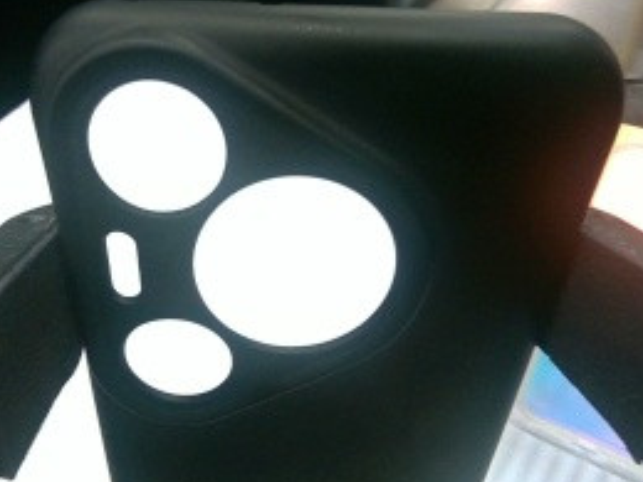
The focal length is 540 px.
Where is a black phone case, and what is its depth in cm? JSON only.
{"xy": [436, 109], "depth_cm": 7.2}
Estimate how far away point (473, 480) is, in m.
0.10
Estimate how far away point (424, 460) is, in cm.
9.8
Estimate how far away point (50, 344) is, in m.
0.08
